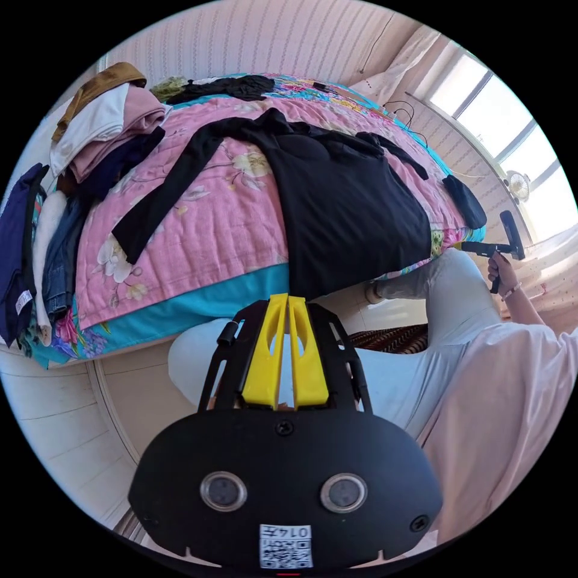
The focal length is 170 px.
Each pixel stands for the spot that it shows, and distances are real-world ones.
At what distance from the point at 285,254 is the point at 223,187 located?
19.1 centimetres

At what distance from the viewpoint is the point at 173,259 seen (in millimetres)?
236

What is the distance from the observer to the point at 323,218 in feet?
1.01

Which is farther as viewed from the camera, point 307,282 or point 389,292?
point 389,292

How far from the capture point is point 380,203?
0.35 m

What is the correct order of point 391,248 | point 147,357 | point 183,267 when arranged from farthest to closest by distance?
point 147,357, point 391,248, point 183,267

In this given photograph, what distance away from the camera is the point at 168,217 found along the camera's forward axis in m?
0.24

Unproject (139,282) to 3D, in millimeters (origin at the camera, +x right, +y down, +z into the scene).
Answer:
(-257, -21, 217)

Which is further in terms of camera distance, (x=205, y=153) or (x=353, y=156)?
(x=353, y=156)

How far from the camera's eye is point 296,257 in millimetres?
296

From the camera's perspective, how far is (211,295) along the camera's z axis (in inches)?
10.75

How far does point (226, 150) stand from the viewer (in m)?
0.29

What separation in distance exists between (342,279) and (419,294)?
489 millimetres

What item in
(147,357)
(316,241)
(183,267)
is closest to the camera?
(183,267)

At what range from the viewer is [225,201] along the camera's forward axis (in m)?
0.27

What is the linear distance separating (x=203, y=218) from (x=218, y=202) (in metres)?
0.04

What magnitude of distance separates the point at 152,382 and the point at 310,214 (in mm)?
1072

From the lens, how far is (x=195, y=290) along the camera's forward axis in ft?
0.85

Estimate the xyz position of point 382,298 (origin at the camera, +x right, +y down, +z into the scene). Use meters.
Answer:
(0.549, 0.022, 0.940)

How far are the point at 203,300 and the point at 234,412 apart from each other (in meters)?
0.26

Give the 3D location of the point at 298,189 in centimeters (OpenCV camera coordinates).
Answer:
(1.4, -21.4, 30.6)

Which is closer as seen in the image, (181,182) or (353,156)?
(181,182)

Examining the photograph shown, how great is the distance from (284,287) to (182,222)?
0.729 ft
